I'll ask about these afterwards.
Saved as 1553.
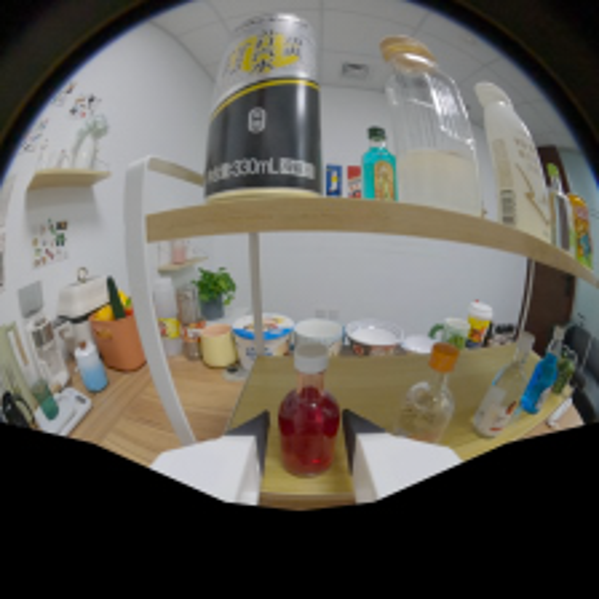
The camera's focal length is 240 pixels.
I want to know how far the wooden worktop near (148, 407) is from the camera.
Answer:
about 370 millimeters
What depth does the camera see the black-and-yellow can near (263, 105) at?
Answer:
about 66 millimeters
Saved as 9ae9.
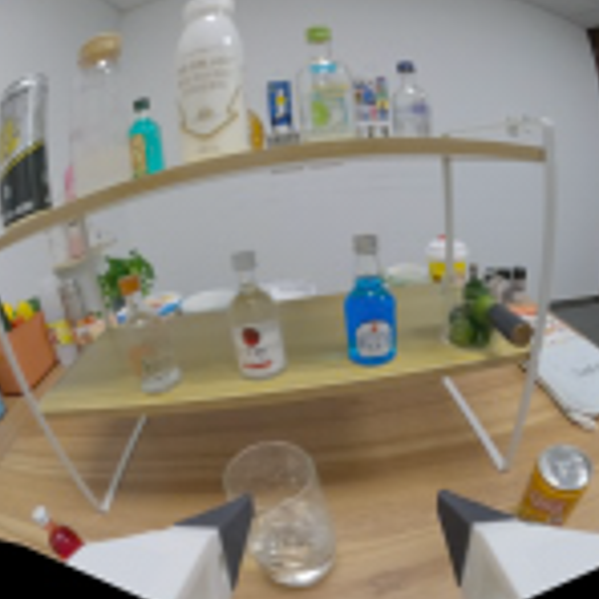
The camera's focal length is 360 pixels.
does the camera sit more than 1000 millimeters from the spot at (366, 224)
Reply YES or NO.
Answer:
YES
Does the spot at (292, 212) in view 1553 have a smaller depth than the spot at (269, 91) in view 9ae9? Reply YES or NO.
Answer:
YES
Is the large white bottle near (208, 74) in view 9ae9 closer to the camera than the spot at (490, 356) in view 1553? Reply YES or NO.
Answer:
YES
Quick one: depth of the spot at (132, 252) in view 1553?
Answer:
about 69 millimeters
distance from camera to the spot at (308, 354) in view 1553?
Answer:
about 101 millimeters
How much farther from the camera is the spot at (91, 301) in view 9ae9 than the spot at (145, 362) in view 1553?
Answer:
943 millimeters
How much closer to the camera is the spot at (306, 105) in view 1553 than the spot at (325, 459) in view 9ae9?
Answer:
313 millimeters
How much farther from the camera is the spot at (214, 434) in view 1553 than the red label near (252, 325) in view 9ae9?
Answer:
80 millimeters
